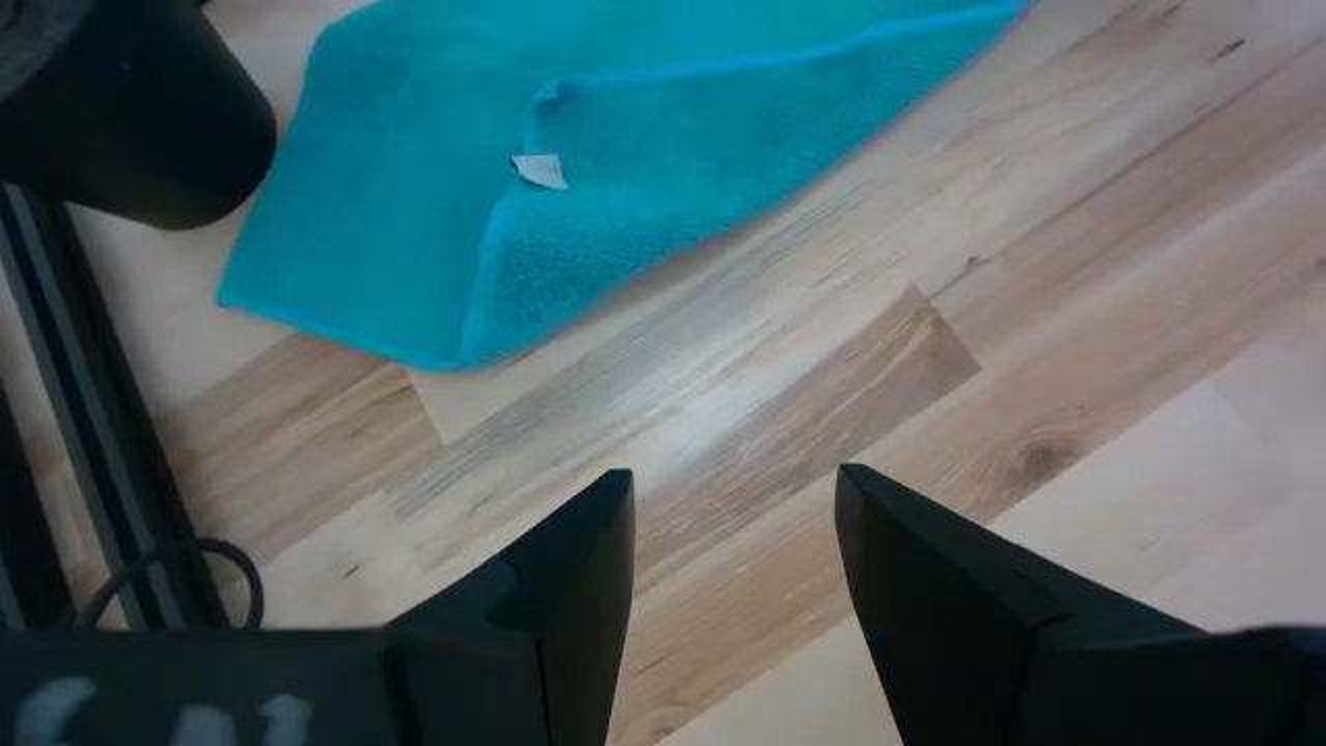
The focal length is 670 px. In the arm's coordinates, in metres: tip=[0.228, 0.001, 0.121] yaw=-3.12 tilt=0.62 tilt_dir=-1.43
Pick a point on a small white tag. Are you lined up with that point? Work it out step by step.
Small white tag: pixel (535, 170)
Where the gripper would land, going straight down: (731, 532)
Error right in the picture ≈ -0.074 m
Error up in the picture ≈ 0.141 m
Picture right, in the arm's axes = (cos(yaw), sin(yaw)) = (cos(-3.12), sin(-3.12)) = (-1.000, -0.022)
Picture up, in the arm's axes = (-sin(yaw), cos(yaw)) = (0.022, -1.000)
Move = error right * picture right + error up * picture up = -0.074 * (-1.000, -0.022) + 0.141 * (0.022, -1.000) = (0.077, -0.139) m
New position = tip + move = (0.228, 0.001) + (0.077, -0.139) = (0.305, -0.138) m
Distance to move = sqrt(0.077^2 + (-0.139)^2) = 0.159 m
Lined up (within 0.02 m)? 0.159 >= 0.02, so no
